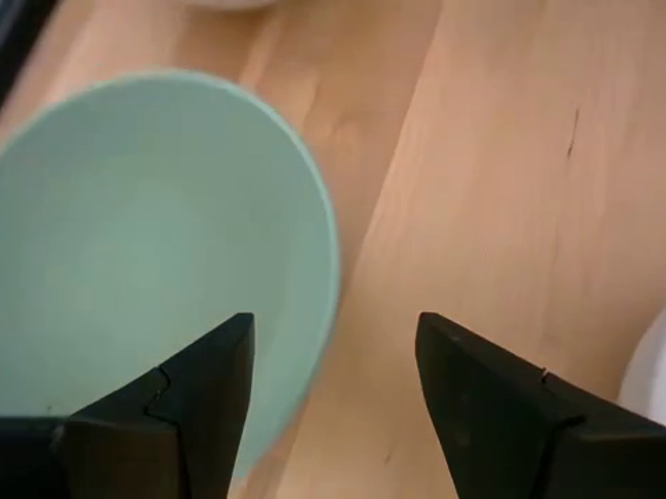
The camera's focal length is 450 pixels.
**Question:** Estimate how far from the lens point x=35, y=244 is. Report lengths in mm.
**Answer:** 159 millimeters

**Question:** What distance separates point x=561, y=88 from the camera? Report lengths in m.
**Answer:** 0.214 meters

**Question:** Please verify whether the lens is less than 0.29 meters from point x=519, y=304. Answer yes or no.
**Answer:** yes

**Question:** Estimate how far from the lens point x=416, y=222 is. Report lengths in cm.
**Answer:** 20.5 centimeters

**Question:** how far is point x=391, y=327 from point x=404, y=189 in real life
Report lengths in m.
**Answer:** 0.064 meters

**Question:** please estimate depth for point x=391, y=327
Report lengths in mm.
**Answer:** 194 millimeters

